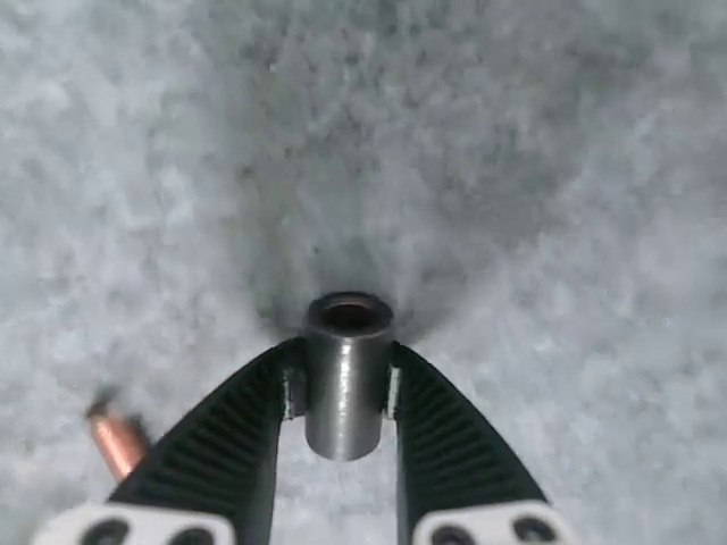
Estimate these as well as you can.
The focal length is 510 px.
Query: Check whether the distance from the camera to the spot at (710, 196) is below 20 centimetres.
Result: yes
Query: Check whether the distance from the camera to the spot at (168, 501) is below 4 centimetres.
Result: no
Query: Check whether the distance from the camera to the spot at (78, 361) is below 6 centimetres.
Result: no
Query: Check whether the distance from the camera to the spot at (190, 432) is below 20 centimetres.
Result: yes
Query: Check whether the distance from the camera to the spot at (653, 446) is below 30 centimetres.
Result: yes
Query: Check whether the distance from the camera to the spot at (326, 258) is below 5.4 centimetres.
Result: no
